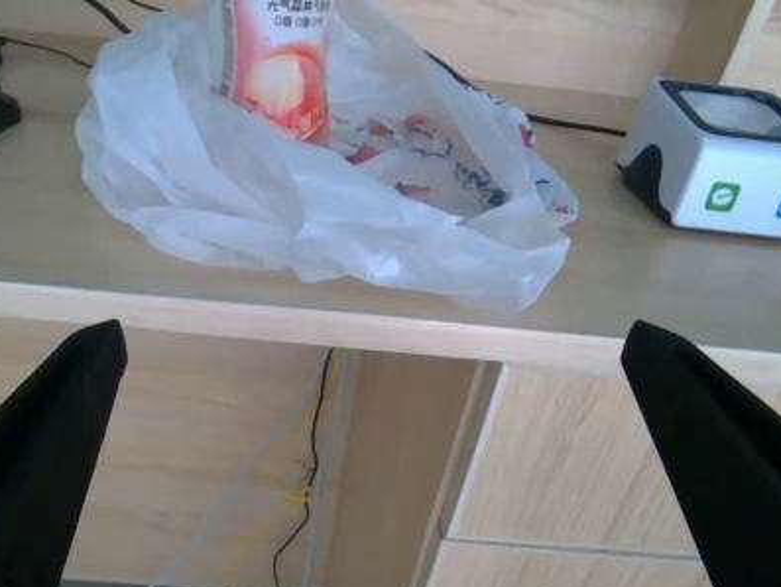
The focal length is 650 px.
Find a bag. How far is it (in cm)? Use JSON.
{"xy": [425, 207], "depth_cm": 23.6}
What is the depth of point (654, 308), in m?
0.324
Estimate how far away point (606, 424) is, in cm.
33.7
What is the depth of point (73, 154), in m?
0.423
